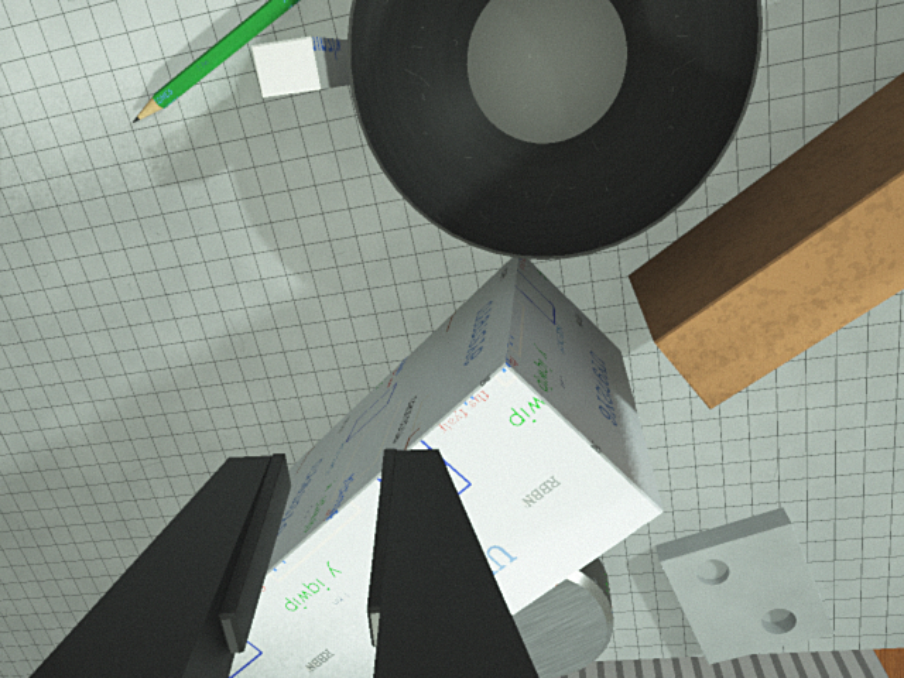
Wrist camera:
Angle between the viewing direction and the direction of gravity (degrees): 24
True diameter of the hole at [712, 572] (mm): 18
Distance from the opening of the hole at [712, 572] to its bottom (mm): 5
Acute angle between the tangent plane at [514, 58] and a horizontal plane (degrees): 0
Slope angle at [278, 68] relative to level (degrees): 0
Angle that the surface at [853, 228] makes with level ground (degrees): 0
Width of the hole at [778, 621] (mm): 18
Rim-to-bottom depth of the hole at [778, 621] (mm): 9
